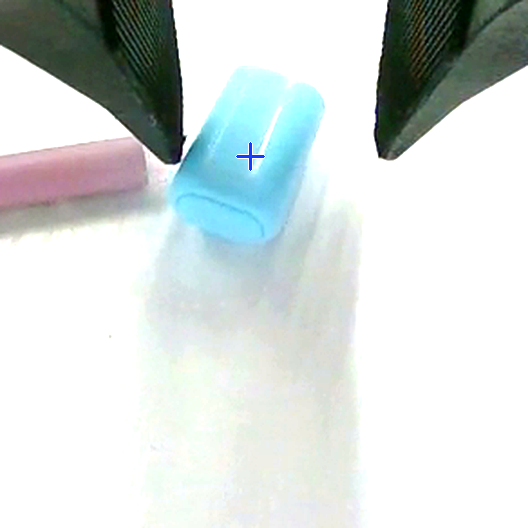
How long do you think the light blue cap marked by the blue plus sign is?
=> About 3.9 centimetres.
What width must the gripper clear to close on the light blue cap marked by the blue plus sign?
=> About 2.4 centimetres.
